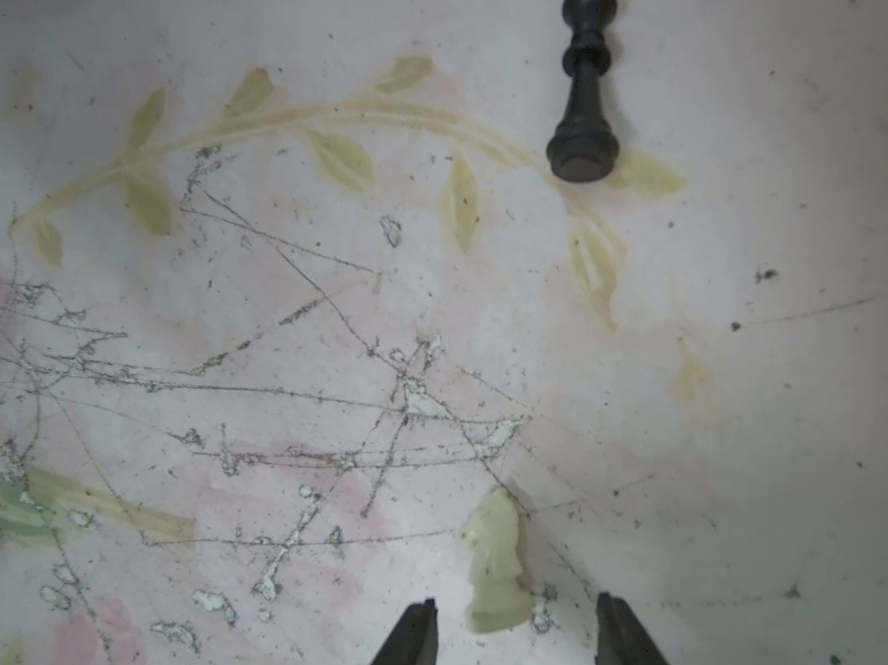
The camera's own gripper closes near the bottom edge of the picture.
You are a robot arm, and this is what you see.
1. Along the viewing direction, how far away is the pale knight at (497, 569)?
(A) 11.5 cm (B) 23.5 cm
A
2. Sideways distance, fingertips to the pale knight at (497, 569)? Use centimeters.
0.4 cm to the left
